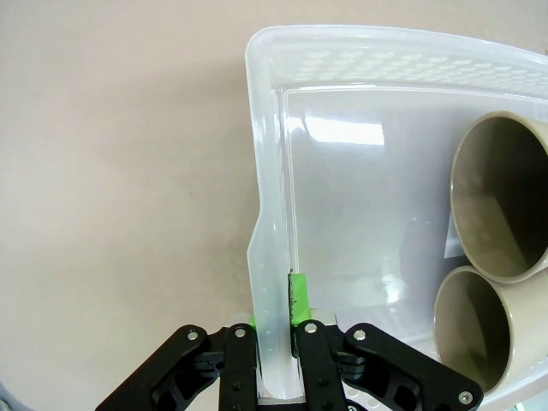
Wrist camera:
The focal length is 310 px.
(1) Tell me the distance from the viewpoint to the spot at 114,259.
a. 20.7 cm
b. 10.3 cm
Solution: a. 20.7 cm
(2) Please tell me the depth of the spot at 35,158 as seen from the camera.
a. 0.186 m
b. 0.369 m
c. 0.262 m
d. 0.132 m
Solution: a. 0.186 m
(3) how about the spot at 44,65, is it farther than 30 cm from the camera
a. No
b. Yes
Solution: a. No
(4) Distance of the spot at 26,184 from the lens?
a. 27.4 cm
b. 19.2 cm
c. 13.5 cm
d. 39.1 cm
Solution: b. 19.2 cm
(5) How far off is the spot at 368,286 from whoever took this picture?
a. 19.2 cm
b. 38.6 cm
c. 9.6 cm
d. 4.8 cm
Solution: a. 19.2 cm
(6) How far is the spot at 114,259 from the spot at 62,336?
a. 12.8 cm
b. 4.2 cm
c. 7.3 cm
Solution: a. 12.8 cm
